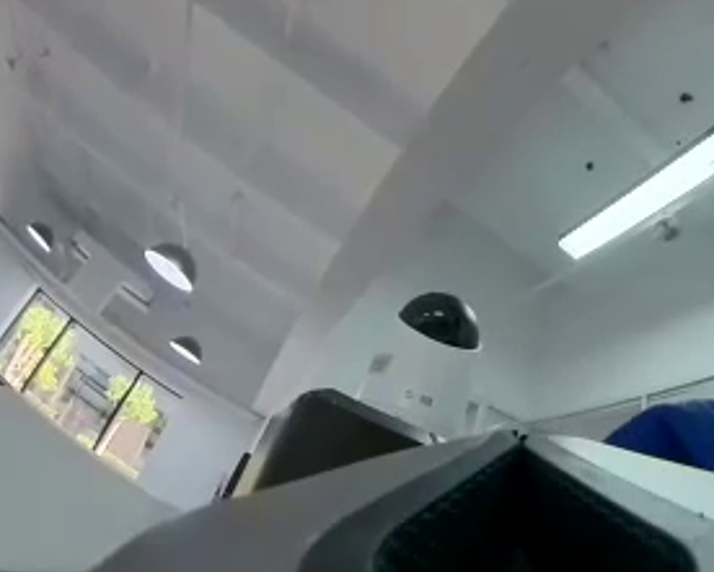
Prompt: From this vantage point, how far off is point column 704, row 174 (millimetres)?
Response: 1286 mm

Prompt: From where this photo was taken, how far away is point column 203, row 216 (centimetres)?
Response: 538.8 cm

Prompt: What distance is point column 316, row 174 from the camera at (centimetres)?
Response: 393.3 cm

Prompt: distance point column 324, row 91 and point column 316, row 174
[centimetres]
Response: 95.8 cm

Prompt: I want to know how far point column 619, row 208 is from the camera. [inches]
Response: 66.7 in

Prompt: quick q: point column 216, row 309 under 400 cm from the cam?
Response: no

